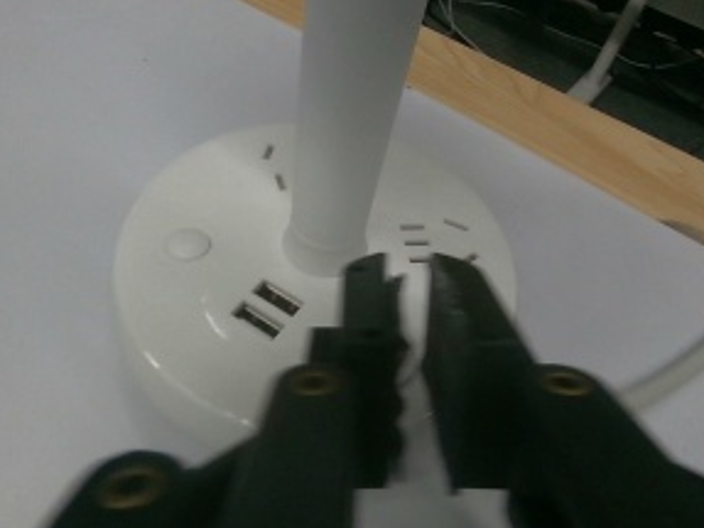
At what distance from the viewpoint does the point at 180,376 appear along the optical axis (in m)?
0.12

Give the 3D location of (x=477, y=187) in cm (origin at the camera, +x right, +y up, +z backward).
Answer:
(5.3, 3.2, -22.7)

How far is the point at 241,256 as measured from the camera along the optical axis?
148 mm

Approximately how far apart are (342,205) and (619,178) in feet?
0.73

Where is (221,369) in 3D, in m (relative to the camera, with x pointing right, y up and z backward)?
(-0.031, -0.025, -0.127)

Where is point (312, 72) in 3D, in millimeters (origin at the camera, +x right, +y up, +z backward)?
(-7, 36, -102)

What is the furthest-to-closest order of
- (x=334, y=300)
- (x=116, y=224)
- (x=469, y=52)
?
(x=469, y=52) > (x=116, y=224) > (x=334, y=300)

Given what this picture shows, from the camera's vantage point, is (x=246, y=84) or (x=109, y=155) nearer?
(x=109, y=155)

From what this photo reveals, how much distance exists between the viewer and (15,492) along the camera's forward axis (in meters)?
0.13

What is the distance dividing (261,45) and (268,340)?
189 millimetres

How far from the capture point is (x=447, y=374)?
0.09 metres

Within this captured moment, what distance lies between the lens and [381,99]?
3.78 inches

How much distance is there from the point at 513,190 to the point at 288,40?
0.14 meters

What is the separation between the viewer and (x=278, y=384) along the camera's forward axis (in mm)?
72

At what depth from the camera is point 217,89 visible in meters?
0.24

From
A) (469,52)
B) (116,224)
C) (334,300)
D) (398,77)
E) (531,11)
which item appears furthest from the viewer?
(531,11)

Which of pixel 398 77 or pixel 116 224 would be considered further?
pixel 116 224

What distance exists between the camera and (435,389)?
9.1cm

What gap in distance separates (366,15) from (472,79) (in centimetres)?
24.8

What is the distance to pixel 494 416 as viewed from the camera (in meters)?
0.08

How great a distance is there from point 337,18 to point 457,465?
0.252 feet

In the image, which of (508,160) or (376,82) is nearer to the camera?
(376,82)

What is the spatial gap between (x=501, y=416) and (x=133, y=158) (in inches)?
7.09
